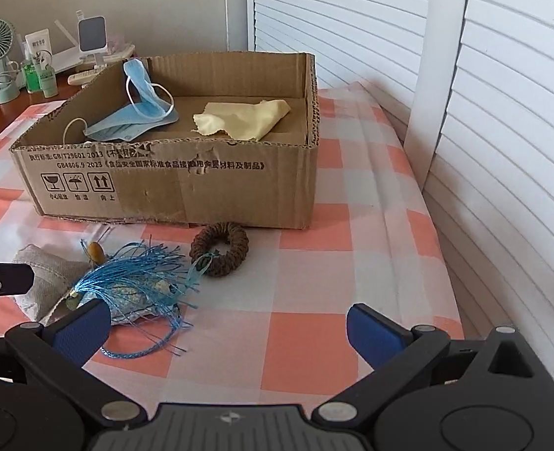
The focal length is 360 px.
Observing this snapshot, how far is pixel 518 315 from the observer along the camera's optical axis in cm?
29.3

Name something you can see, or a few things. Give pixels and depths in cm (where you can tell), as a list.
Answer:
- cardboard box [169,192]: 26.9 cm
- grey fabric pouch [40,271]
- yellow cloth [243,117]: 39.5 cm
- brown woven ring [220,248]
- blue face mask [139,112]: 35.5 cm

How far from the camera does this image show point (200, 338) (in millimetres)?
220

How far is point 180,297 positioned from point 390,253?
16.0 cm

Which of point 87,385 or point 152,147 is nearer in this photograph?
point 87,385

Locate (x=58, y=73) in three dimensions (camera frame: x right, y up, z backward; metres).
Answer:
(-0.536, 0.383, -0.744)

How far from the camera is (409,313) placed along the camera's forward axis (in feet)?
0.767

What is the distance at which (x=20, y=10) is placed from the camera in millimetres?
699

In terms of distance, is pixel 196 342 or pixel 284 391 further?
pixel 196 342

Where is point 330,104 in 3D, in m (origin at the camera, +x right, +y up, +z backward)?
(0.073, 0.160, -0.468)

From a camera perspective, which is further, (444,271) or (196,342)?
(444,271)

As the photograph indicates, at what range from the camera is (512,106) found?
0.260 metres

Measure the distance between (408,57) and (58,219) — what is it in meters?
0.448

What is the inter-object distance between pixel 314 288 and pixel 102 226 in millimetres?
186

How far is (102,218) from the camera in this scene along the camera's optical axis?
0.292 m

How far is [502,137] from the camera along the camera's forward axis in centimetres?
28.1

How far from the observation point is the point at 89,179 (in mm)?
262

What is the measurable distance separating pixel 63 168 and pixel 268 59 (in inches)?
11.43
